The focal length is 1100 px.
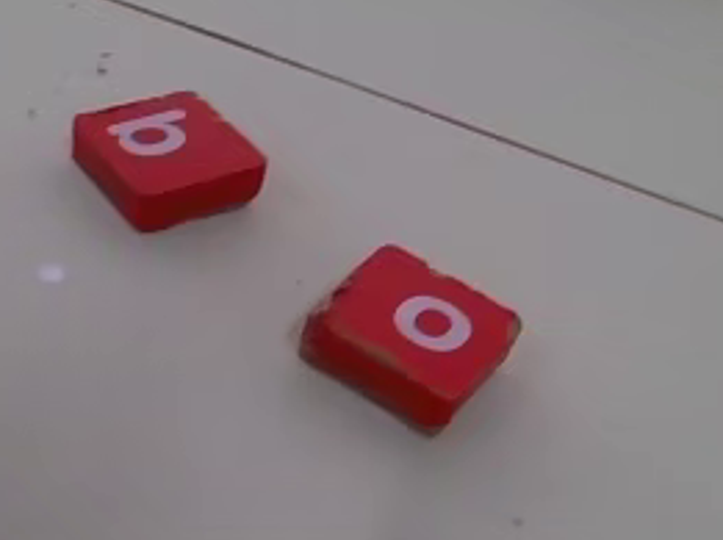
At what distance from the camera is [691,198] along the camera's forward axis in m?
0.275

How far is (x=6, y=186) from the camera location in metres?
0.209

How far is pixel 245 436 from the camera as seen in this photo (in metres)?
0.177

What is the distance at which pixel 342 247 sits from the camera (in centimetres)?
22.2

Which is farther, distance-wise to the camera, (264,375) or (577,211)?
(577,211)

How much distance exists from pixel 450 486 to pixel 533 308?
0.054 m

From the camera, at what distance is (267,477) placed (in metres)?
0.171

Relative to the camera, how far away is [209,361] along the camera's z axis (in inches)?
7.42

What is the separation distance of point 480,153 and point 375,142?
2.6 centimetres

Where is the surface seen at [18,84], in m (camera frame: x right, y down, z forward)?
(-0.075, -0.041, 0.236)

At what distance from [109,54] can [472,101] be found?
0.293ft

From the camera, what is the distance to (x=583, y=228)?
0.827 feet

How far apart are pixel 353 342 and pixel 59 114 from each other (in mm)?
88

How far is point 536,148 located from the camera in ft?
0.897

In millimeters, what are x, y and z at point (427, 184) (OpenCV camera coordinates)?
(14, -18, 248)

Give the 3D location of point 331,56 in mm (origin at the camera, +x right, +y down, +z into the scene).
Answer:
(-9, -52, 281)

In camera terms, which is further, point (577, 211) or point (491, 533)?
point (577, 211)

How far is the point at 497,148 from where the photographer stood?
26.9cm

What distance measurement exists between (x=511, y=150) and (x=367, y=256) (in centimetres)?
6.2

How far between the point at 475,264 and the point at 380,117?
0.052 meters
